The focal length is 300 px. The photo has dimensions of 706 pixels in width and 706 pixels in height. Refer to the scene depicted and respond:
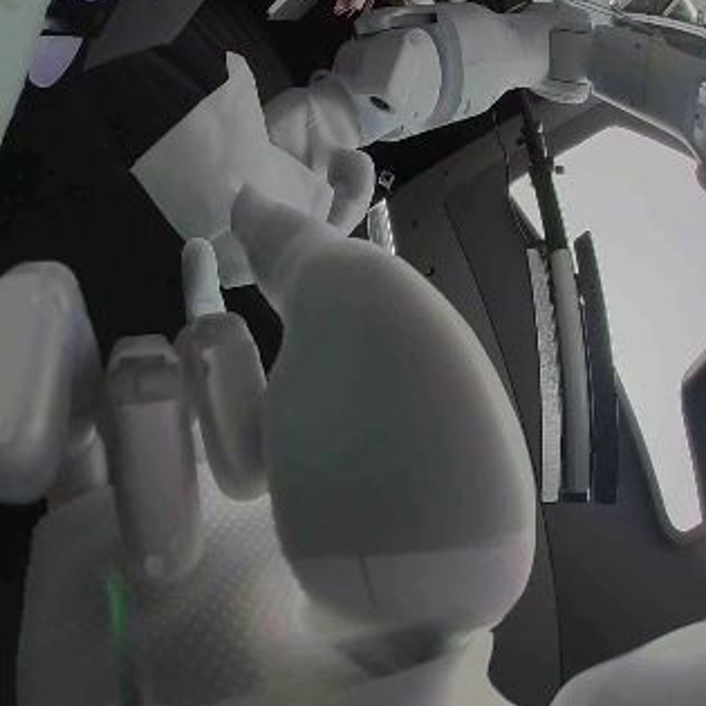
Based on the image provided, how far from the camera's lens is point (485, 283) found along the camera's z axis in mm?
1749

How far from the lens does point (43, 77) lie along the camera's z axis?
127 millimetres

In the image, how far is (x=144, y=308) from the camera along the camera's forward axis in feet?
1.790

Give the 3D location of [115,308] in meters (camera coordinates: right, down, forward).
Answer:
(-0.475, -0.063, 0.476)

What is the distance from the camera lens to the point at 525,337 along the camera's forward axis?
1468mm

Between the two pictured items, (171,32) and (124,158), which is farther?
(124,158)

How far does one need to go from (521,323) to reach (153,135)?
5.727 feet

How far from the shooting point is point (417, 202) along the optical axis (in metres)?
2.500

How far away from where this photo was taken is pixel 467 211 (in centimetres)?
210.3

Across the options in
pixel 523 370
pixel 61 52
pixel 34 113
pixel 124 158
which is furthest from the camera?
pixel 523 370

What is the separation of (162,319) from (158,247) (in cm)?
15.6

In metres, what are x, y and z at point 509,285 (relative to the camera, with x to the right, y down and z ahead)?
(0.917, -0.282, 1.643)

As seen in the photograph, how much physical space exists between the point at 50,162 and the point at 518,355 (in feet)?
6.057

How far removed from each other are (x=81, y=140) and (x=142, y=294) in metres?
0.344

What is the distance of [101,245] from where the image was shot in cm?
45.7

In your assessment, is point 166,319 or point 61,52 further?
point 166,319

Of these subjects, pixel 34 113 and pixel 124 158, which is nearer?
pixel 34 113

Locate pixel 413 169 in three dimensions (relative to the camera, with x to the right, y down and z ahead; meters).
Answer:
(0.638, -1.388, 2.701)

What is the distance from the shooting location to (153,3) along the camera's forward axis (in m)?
0.232

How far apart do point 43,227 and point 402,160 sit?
288.0cm

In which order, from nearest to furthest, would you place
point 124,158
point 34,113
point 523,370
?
point 34,113, point 124,158, point 523,370

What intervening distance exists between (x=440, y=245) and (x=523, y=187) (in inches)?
27.19

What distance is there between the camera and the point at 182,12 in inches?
12.58
